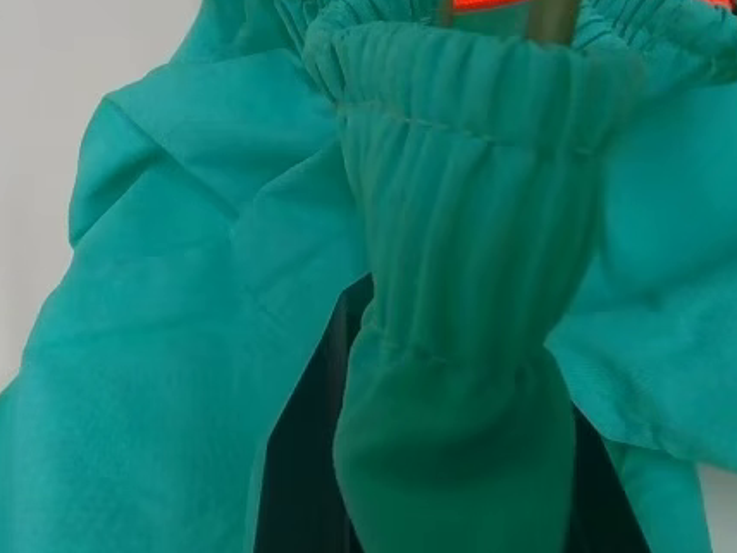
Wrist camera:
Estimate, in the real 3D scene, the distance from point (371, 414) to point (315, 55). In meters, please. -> 0.035 meters.
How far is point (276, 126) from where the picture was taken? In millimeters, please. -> 133 millimeters.
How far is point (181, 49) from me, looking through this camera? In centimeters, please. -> 15.5 centimeters.
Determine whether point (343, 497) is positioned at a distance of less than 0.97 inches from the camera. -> No.
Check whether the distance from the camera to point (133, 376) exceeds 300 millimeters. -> No.
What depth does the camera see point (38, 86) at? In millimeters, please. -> 221 millimeters.
